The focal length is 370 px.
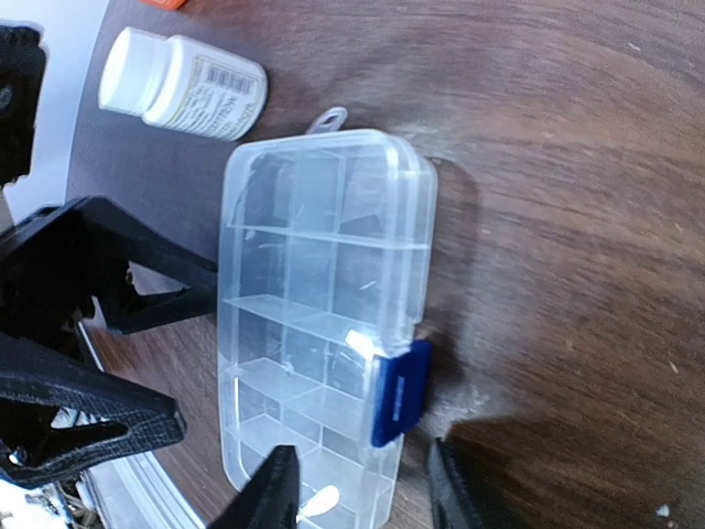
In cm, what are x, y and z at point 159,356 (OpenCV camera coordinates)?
(-12.3, 5.8, 20.4)

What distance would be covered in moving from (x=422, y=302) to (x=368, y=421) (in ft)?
0.11

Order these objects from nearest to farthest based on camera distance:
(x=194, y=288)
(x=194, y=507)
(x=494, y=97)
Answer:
(x=494, y=97) < (x=194, y=288) < (x=194, y=507)

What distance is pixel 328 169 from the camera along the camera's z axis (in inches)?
4.23

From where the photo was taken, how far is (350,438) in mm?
105

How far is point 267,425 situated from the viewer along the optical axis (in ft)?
0.40

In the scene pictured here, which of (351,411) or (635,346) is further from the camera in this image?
(351,411)

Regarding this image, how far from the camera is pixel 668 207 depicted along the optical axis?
2.39 inches

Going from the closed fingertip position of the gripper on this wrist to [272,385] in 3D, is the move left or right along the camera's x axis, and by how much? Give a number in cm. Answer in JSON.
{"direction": "left", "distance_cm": 3.0}

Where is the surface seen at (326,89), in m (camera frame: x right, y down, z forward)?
(-0.011, -0.058, 0.116)

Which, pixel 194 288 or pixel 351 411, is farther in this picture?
pixel 194 288

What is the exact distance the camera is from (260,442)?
125 mm

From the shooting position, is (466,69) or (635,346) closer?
(635,346)

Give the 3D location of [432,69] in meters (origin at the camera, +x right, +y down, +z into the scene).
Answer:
(0.021, -0.053, 0.093)

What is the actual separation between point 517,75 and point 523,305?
0.06 m

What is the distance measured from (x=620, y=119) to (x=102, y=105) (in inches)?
5.99

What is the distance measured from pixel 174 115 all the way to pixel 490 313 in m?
0.12

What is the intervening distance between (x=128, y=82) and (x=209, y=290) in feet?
0.27

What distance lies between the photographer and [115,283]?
0.461 ft

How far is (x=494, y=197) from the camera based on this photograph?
86 mm

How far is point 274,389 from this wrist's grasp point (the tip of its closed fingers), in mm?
41

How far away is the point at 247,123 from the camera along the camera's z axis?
134mm

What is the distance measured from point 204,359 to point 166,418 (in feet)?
0.29

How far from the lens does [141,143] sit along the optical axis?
21.6 cm

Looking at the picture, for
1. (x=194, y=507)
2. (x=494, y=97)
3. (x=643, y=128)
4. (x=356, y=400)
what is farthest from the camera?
(x=194, y=507)

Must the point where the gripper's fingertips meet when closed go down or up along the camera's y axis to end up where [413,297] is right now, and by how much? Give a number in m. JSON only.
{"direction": "up", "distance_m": 0.046}

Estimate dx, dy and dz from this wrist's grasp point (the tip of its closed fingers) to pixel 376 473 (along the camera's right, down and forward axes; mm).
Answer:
(3, 5, 2)
